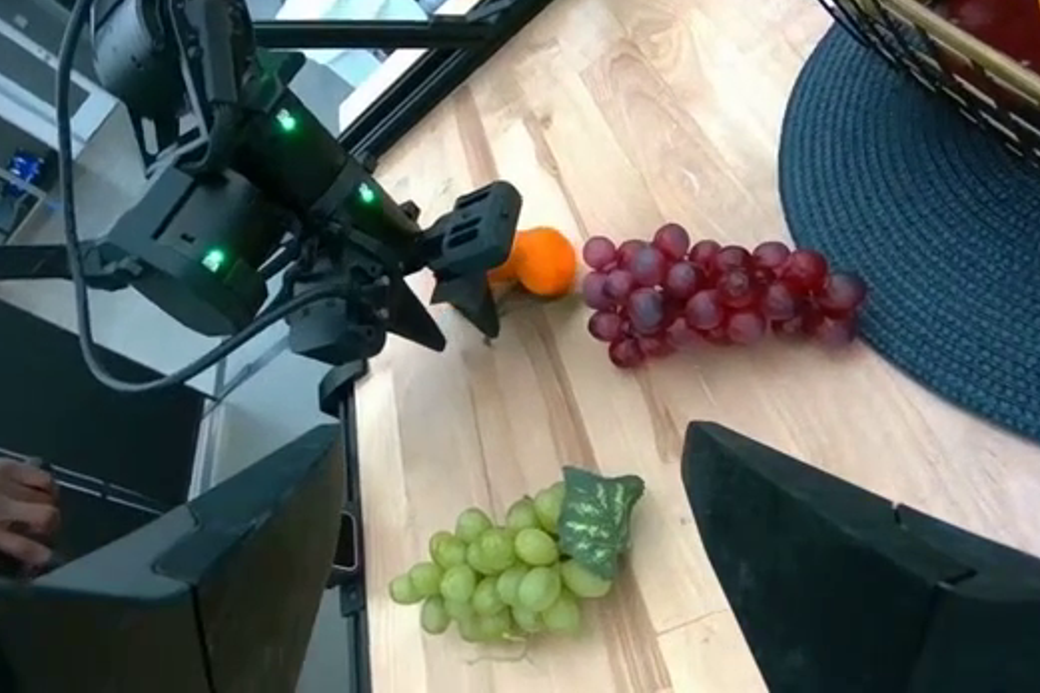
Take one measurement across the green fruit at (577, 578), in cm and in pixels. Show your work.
Real size ≈ 2.2 cm
Endpoints: (560, 568), (603, 594)
Apparent size = √((603 - 560)² + (594 - 568)²) = 50 px
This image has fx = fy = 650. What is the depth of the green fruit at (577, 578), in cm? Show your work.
Depth = focal length · real size / apparent size = 650 · 2.2 / 50 = 28.6 cm
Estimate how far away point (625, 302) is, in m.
0.332
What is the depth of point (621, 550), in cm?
30.4
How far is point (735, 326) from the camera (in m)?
0.302
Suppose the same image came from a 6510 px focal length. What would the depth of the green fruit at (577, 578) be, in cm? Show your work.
Depth = focal length · real size / apparent size = 6510 · 2.2 / 50 = 286.4 cm
